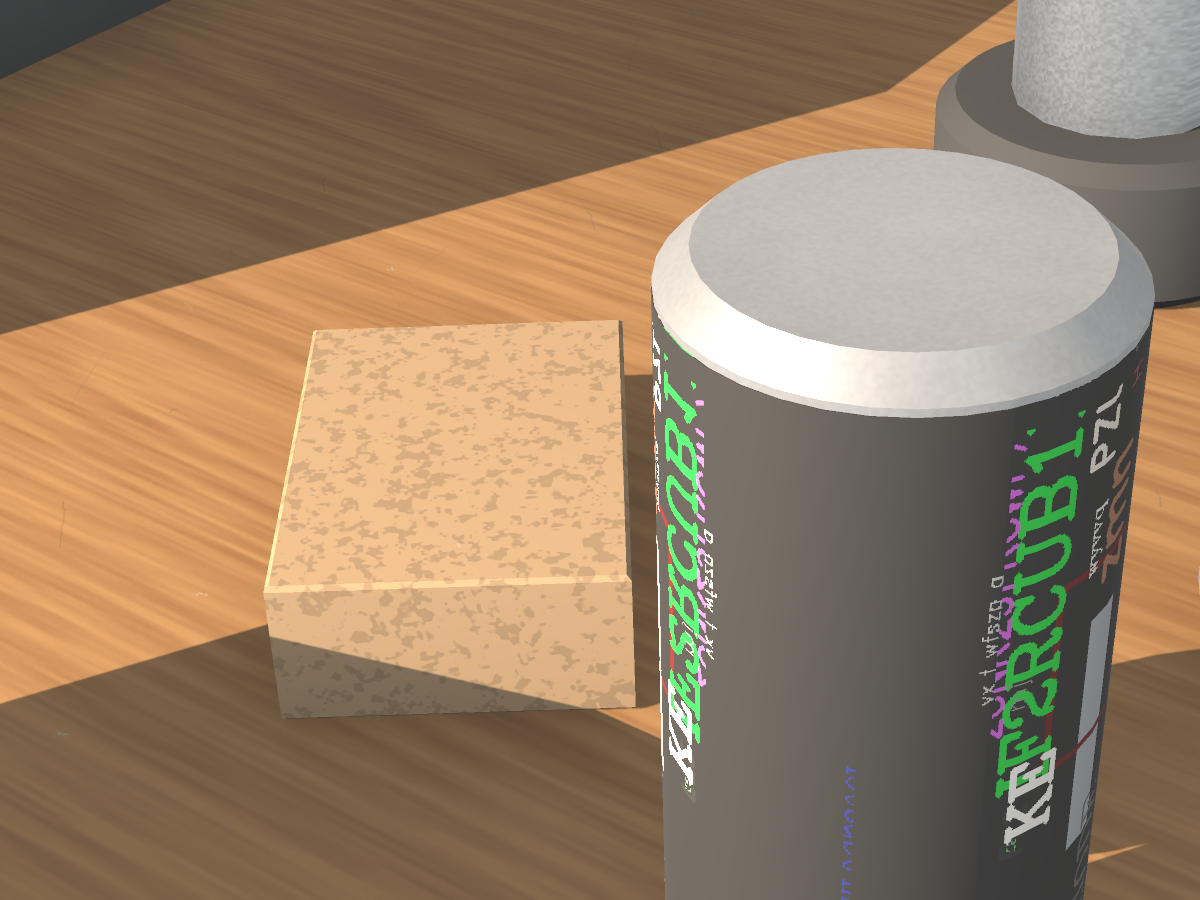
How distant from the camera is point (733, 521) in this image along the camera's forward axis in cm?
23.2

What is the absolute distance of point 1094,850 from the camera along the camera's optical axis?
34.8 centimetres

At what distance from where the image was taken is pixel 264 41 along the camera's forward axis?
62.4 cm

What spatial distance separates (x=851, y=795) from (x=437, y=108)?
1.211 ft

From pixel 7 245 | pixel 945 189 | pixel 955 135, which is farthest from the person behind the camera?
pixel 7 245

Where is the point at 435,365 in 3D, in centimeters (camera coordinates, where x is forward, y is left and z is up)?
(42.1, 3.1, 1.6)

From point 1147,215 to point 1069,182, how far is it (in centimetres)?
1.8

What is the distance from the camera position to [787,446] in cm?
22.2

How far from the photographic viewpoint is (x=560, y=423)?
0.403 metres

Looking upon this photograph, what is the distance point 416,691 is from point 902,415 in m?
0.177

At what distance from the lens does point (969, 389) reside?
0.216 m

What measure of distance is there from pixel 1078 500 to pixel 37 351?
0.311 metres

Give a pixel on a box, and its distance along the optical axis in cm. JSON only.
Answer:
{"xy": [456, 524], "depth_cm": 37.8}

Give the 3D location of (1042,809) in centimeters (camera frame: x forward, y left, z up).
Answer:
(25.1, -5.0, -4.1)

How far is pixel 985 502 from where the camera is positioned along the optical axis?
22.2cm

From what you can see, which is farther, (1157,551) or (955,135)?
(955,135)

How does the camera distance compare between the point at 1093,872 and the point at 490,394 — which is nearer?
the point at 1093,872

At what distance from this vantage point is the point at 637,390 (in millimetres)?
465
